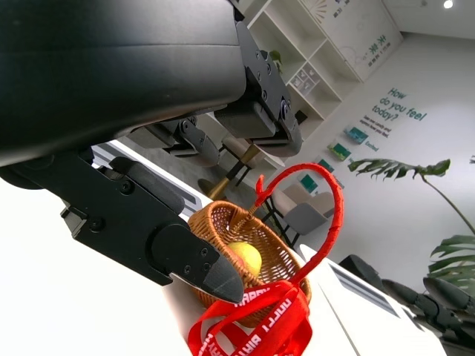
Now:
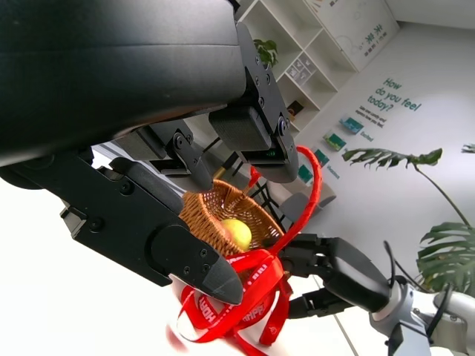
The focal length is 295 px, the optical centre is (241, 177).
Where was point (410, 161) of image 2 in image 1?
[418, 172]
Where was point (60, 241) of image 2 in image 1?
[64, 269]
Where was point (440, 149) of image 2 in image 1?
[448, 160]
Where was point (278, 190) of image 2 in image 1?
[283, 200]
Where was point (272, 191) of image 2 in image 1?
[277, 201]
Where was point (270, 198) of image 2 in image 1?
[274, 208]
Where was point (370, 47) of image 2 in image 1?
[374, 57]
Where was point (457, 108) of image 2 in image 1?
[463, 118]
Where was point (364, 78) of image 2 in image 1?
[368, 88]
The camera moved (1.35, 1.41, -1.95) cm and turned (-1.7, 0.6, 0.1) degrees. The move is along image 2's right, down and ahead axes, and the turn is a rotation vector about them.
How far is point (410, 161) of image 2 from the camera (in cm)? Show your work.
Same point in image 1: (418, 172)
Lens distortion: small
With the camera's turn undone = (418, 172) rotated by (1.7, -0.6, -0.1) degrees = (414, 163)
Shift in x = 414 - 410 = 4 px, too small to triangulate
Depth by eye ≈ 186.9 cm
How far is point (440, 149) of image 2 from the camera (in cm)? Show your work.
Same point in image 1: (448, 160)
Lens distortion: small
With the camera's turn undone = (448, 160) rotated by (1.7, -0.6, -0.1) degrees = (444, 151)
Shift in x = 444 - 440 = 4 px, too small to triangulate
Depth by eye ≈ 182.2 cm
